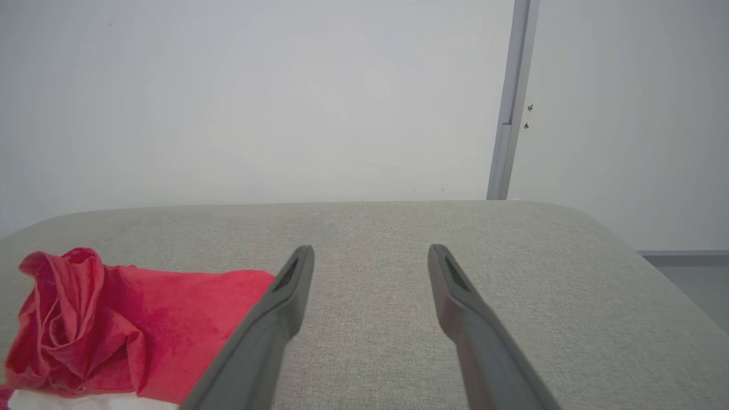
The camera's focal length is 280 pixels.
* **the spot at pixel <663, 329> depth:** 23.3 centimeters
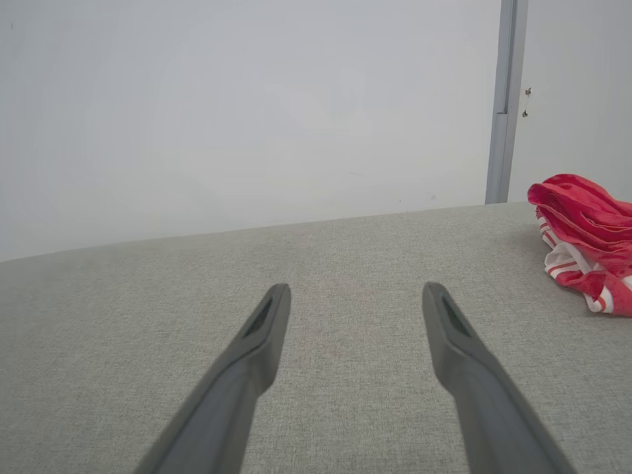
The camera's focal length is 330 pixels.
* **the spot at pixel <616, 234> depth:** 21.8 centimeters
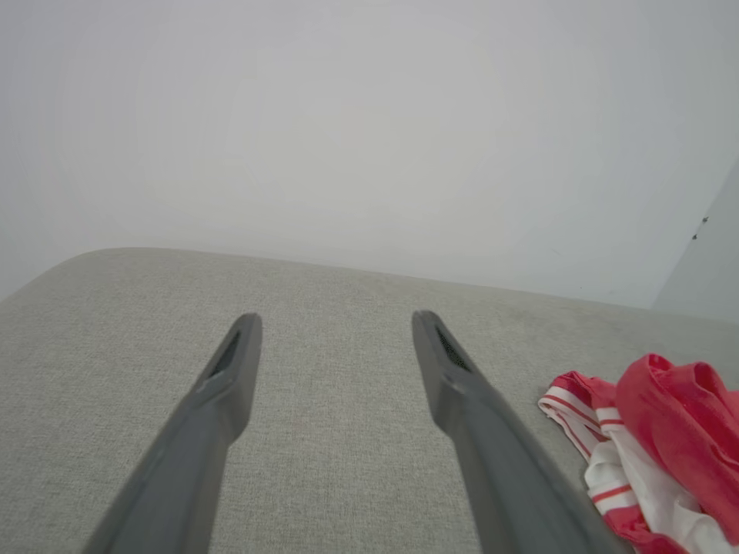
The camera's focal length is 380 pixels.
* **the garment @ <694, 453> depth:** 22.2 centimeters
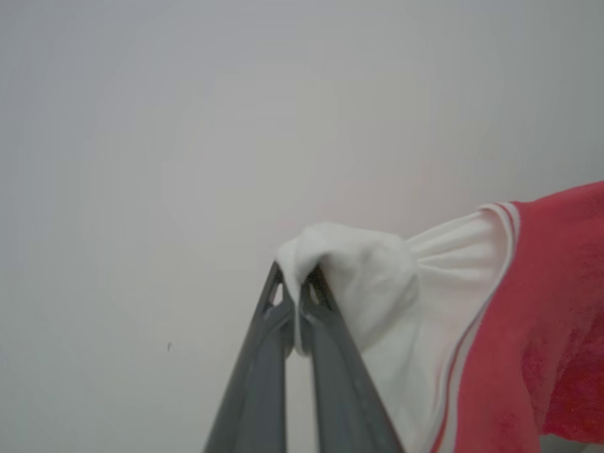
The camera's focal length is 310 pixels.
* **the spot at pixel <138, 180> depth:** 33.2 centimeters
